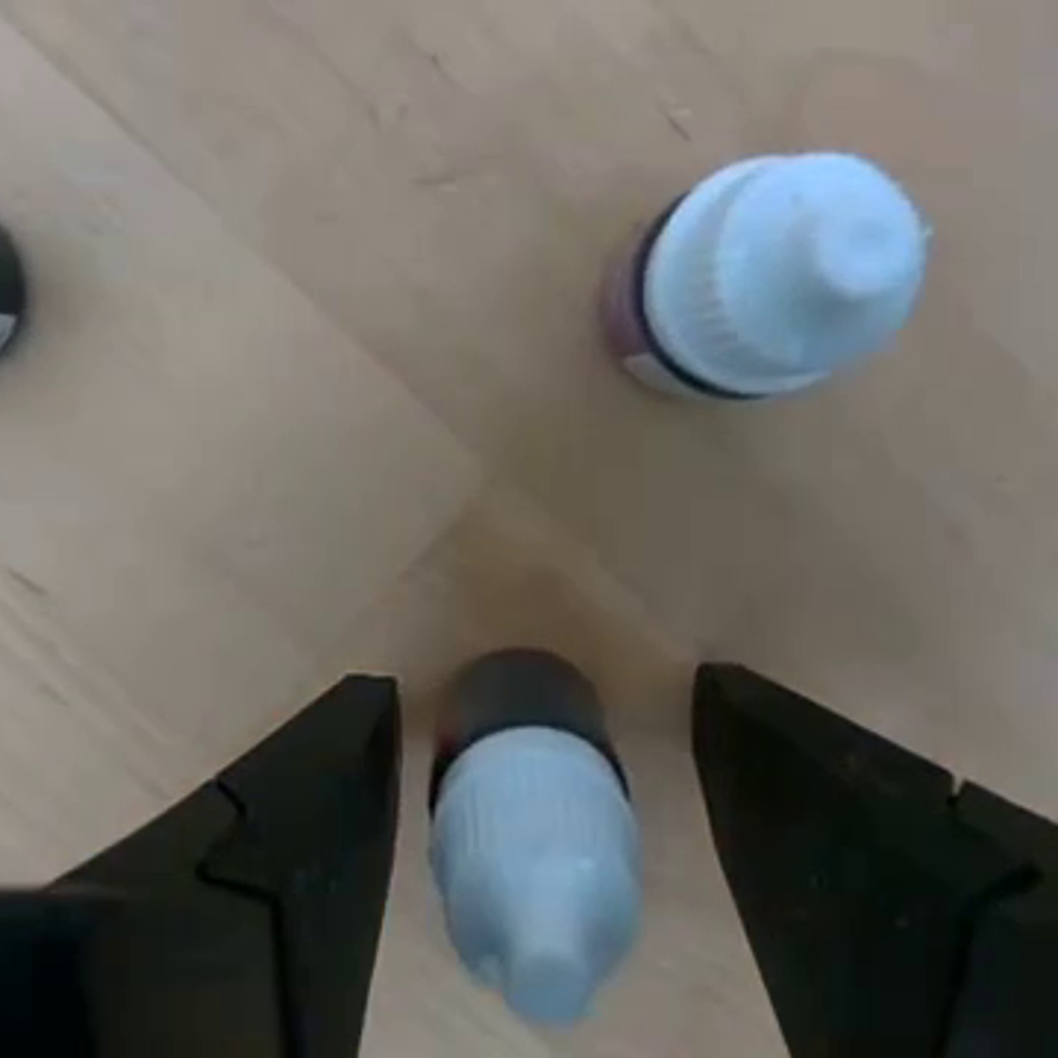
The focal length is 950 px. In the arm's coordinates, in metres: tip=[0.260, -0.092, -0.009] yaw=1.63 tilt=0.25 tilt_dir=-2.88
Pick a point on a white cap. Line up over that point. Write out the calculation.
White cap: pixel (536, 833)
Going straight down, the gripper lands at: (550, 694)
Error right in the picture ≈ -0.002 m
Error up in the picture ≈ 0.001 m
Picture right, in the arm's axes = (cos(yaw), sin(yaw)) = (cos(1.63), sin(1.63)) = (-0.059, 0.998)
Picture up, in the arm's axes = (-sin(yaw), cos(yaw)) = (-0.998, -0.059)
Move = error right × picture right + error up × picture up = -0.002 × (-0.059, 0.998) + 0.001 × (-0.998, -0.059) = (-0.001, -0.002) m
New position = tip + move = (0.260, -0.092) + (-0.001, -0.002) = (0.259, -0.094) m
Distance to move = √((-0.001)² + (-0.002)²) = 0.002 m
Lined up to begin with (within 0.02 m)? 0.002 < 0.02, so yes
